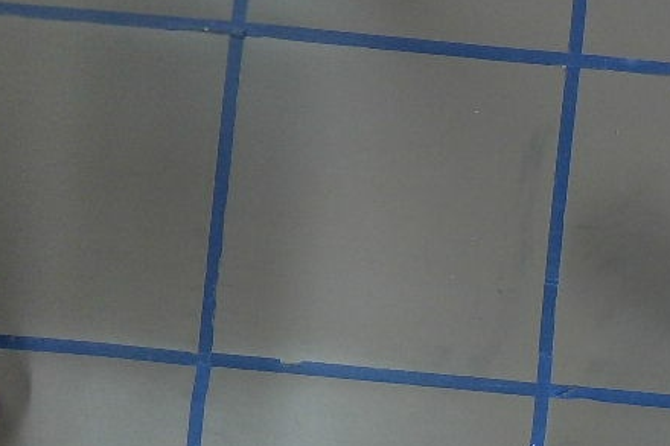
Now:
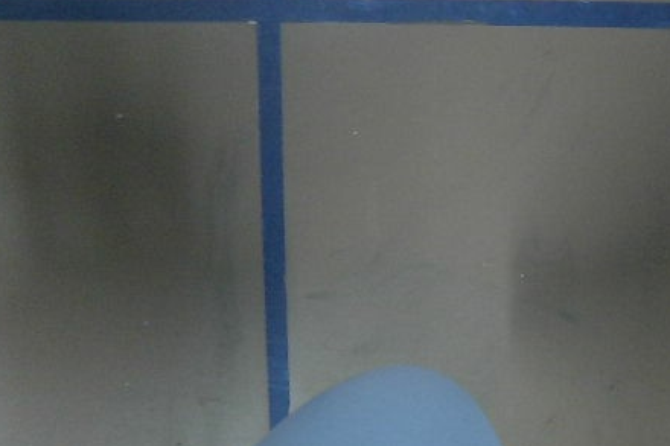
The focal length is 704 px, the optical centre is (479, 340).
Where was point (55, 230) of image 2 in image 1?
[423, 176]
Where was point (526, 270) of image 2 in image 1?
out of view
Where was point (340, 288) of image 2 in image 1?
[597, 223]
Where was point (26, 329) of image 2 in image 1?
[392, 237]
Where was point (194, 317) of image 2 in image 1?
[503, 236]
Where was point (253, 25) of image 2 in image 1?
[564, 68]
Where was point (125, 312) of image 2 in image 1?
[459, 230]
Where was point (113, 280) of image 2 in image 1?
[455, 210]
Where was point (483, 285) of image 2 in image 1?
out of view
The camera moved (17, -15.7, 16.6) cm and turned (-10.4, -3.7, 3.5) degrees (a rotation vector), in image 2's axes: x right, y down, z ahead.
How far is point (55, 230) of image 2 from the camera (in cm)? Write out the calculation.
Same point in image 1: (423, 176)
Lens distortion: small
Corrected for the turn = (423, 176) rotated by (10.4, 3.7, -3.5) degrees = (452, 37)
Disparity in x = 452 - 55 = 397 px
Pixels from centre = 452 - 479 = -27 px
Depth = (focal length × move right - pixels from centre × move ahead) / disparity = (704 × 17 - (-27) × 16.6) / 397 = (11968 - (-448.2)) / 397 = 12416.2 / 397 = 31.3 cm
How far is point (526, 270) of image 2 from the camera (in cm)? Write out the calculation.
Same point in image 1: out of view, so can't triangulate
Depth by eye ≈ 30.6 cm
